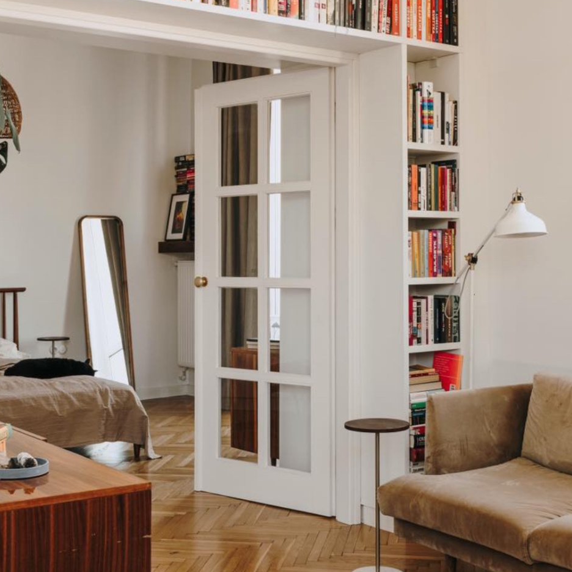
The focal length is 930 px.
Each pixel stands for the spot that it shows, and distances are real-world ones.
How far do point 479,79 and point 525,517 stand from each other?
7.54 ft

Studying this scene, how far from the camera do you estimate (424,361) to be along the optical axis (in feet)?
14.8

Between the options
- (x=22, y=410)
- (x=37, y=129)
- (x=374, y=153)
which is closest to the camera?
(x=374, y=153)

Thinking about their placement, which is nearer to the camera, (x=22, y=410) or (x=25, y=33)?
(x=25, y=33)

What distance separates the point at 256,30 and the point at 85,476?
2295 mm

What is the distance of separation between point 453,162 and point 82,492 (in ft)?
9.32

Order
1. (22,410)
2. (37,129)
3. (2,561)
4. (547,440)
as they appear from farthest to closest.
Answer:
1. (37,129)
2. (22,410)
3. (547,440)
4. (2,561)

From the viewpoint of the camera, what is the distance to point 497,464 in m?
3.67

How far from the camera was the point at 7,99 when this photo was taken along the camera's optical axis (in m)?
7.51

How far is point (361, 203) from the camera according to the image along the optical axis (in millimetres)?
4406

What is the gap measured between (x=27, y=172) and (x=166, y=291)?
1.65 metres

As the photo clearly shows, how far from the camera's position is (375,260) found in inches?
171

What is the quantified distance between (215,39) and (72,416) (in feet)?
8.30

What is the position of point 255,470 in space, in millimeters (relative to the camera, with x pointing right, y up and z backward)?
(-156, -937, -4714)

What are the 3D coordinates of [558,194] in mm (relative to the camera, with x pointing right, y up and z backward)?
(1193, 403, -4070)

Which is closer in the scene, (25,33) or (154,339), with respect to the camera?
(25,33)

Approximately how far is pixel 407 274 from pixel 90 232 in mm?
4329

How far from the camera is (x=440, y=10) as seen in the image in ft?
14.3

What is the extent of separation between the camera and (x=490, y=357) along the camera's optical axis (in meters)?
4.43

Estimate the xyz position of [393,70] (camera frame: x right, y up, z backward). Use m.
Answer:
(0.49, 0.98, -4.24)

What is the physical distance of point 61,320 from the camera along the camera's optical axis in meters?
7.80

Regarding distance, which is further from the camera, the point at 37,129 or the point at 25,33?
the point at 37,129

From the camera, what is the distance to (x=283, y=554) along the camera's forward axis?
3900 millimetres
